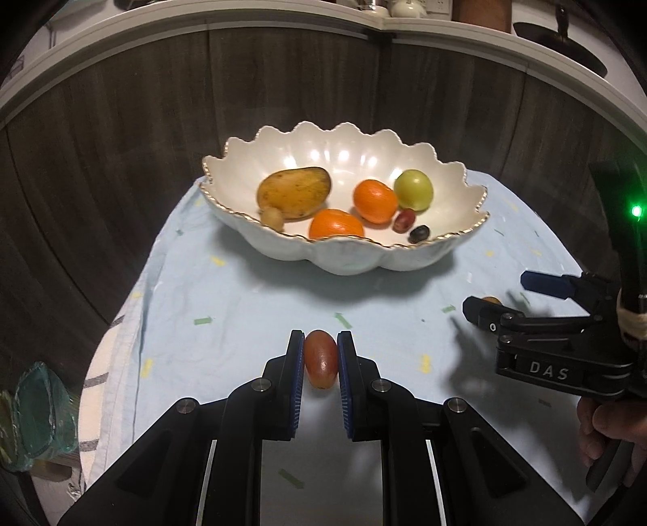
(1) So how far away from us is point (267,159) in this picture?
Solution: Around 28.6 cm.
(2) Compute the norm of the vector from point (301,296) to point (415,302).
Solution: Around 9.1 cm.
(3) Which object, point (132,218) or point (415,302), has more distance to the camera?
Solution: Point (132,218).
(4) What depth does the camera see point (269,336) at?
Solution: Around 16.4 cm.
